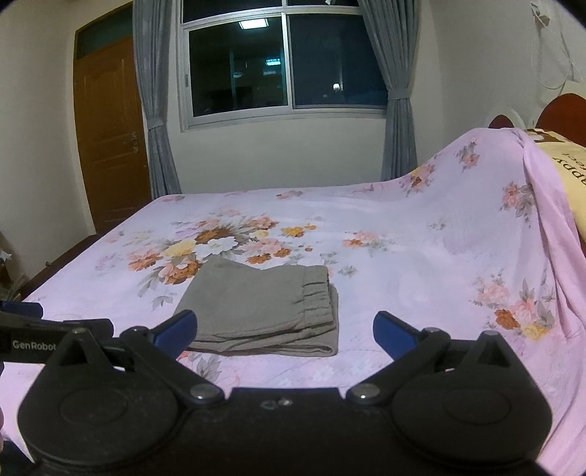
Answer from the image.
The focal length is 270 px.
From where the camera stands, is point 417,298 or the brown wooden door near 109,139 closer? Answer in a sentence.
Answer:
Between point 417,298 and the brown wooden door near 109,139, the one that comes first in depth is point 417,298.
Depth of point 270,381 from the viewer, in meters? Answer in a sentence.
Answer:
From the viewpoint of this photo, point 270,381 is 0.359 m away.
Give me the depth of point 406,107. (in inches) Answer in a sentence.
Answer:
Relative to the camera, point 406,107 sits at a depth of 65.5 in.
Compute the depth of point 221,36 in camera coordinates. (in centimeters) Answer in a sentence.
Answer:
In this image, the depth of point 221,36 is roughly 163.4 cm.
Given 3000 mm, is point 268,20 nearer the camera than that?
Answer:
yes
